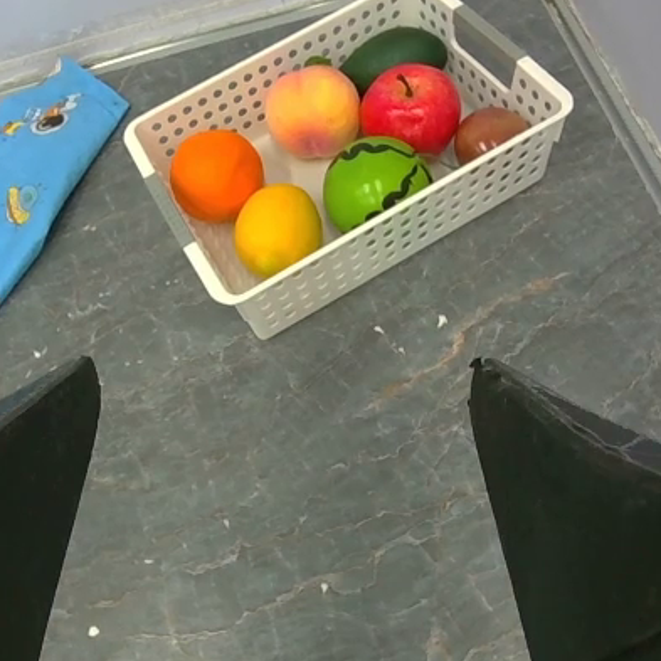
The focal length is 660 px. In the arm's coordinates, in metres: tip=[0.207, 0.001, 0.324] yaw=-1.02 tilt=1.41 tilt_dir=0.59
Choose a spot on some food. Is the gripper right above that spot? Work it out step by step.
Food: pixel (216, 169)
Where the gripper would land: (391, 558)
Offset right in the picture: about -0.110 m
Offset up in the picture: about 0.280 m
Picture right, in the arm's axes = (cos(yaw), sin(yaw)) = (cos(-1.02), sin(-1.02)) = (0.523, -0.852)
Picture up, in the arm's axes = (-sin(yaw), cos(yaw)) = (0.852, 0.523)
Move = offset right * picture right + offset up * picture up = -0.110 * (0.523, -0.852) + 0.280 * (0.852, 0.523) = (0.181, 0.240) m
Target = tip + move = (0.207, 0.001) + (0.181, 0.240) = (0.388, 0.241) m
Length of the move = sqrt(0.181^2 + 0.240^2) = 0.301 m
Lined up (within 0.02 m)? 0.301 >= 0.02, so no
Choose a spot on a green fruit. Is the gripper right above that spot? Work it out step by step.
Green fruit: pixel (377, 172)
Where the gripper would land: (391, 558)
Offset right in the picture: about 0.015 m, ignoring height (the point only appears left of the landing spot because of the viewpoint)
Offset up in the picture: about 0.248 m
Picture right, in the arm's axes = (cos(yaw), sin(yaw)) = (cos(-1.02), sin(-1.02)) = (0.523, -0.852)
Picture up, in the arm's axes = (-sin(yaw), cos(yaw)) = (0.852, 0.523)
Move = offset right * picture right + offset up * picture up = 0.015 * (0.523, -0.852) + 0.248 * (0.852, 0.523) = (0.219, 0.117) m
Target = tip + move = (0.207, 0.001) + (0.219, 0.117) = (0.426, 0.118) m
Length of the move = sqrt(0.219^2 + 0.117^2) = 0.248 m
Lined up (within 0.02 m)? 0.248 >= 0.02, so no
